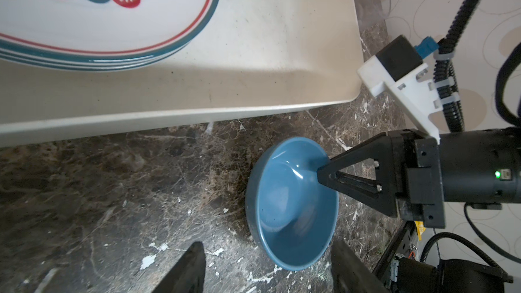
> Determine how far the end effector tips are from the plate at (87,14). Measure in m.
roughly 0.166 m
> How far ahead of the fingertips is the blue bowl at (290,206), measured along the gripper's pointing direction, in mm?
Around 113 mm forward.
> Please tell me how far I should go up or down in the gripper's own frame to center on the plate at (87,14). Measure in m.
The up/down move of the end effector in its own frame that lines it up with the plate at (87,14) is 0.098 m up.
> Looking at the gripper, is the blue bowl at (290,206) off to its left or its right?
Looks like right.
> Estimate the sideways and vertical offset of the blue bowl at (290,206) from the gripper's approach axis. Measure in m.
Move the gripper 0.028 m right and 0.080 m down.
